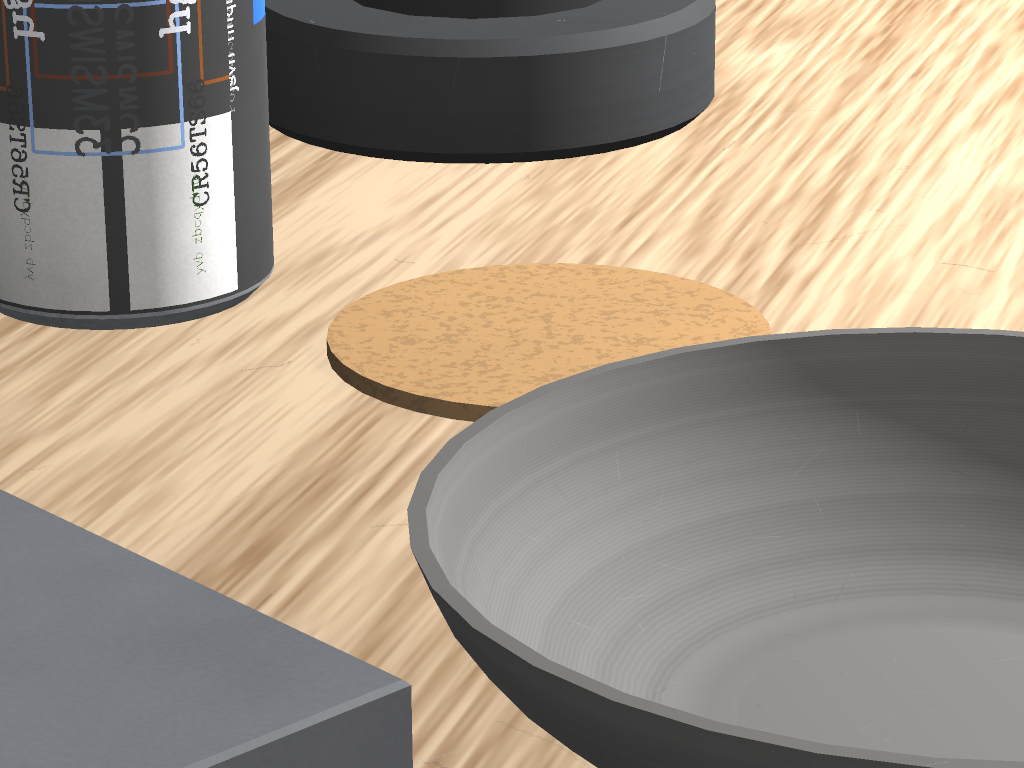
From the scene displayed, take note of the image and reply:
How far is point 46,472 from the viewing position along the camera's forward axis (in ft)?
2.01

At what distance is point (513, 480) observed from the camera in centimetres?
52.3

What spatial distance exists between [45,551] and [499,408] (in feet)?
0.43

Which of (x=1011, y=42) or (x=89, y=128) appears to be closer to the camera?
(x=89, y=128)

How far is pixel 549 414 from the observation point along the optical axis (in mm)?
535

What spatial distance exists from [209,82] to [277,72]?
0.16 metres

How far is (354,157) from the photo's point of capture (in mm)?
835

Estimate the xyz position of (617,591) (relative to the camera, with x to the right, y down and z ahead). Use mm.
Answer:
(18, 36, 524)

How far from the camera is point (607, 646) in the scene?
0.51 metres

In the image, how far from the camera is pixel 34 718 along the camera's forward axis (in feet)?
1.20

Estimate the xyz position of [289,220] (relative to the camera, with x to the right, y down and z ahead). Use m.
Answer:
(-0.058, -0.042, 0.779)

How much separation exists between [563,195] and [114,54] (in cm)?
16.5

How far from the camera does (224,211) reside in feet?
2.29

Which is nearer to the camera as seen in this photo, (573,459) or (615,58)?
(573,459)

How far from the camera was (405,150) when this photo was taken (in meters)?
0.82

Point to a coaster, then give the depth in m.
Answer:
(519, 331), 0.682 m

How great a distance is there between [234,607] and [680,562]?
15.6 cm

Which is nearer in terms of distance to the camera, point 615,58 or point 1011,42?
point 615,58
